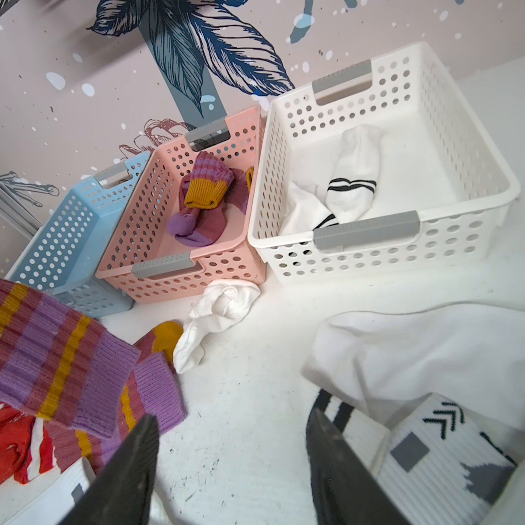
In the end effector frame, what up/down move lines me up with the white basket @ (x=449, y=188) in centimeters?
In the wrist camera image, the vertical offset of the white basket @ (x=449, y=188) from the gripper's pointing line is 0.8 centimetres up.
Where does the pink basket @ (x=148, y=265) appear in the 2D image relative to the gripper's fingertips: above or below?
The pink basket @ (x=148, y=265) appears above the gripper's fingertips in the 2D image.
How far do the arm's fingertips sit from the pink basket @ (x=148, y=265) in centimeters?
The distance from the fingertips to the pink basket @ (x=148, y=265) is 26.0 centimetres.
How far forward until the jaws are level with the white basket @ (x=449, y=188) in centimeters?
The remaining forward travel before the fingers are even with the white basket @ (x=449, y=188) is 26.3 centimetres.
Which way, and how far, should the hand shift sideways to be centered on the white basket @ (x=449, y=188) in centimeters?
Seen from the wrist camera, the white basket @ (x=449, y=188) is offset from the fingertips by 23.9 centimetres right.
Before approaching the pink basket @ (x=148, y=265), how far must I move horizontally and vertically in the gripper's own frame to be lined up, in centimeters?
To line the gripper up with the pink basket @ (x=148, y=265) in its own frame, it should move 9.5 centimetres left and 6.7 centimetres down.
